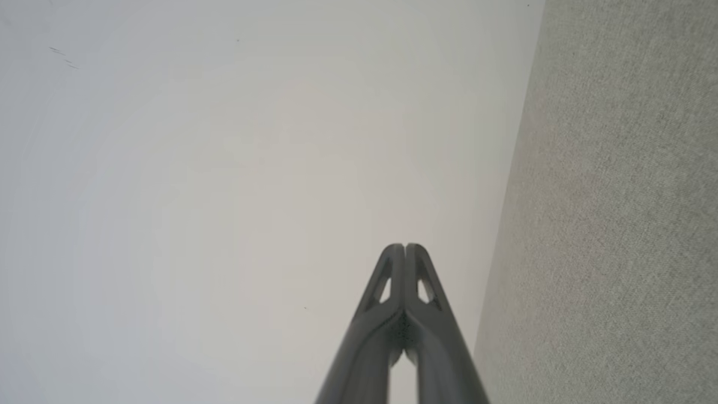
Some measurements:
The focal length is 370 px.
Q1. Measure the spot at (246, 248) to the spot at (368, 169), straight line. In cm, please.
A1. 26.0 cm.

Q2. Let me know the depth of the spot at (210, 40). In cm, please.
A2. 55.2 cm.

Q3. between the spot at (492, 23) and the spot at (518, 312) which is further from camera
A3. The spot at (492, 23).

Q4. Find the depth of the spot at (368, 169). In cm, please.
A4. 62.5 cm.

Q5. What is the depth value of the spot at (695, 336) (cm)?
A5. 13.3 cm.

Q6. Which one is closer up, the spot at (246, 248) or the spot at (575, 48)?
A6. The spot at (575, 48).

Q7. How far is the spot at (518, 312) away from the spot at (575, 48) (cm)?
A7. 22.9 cm.

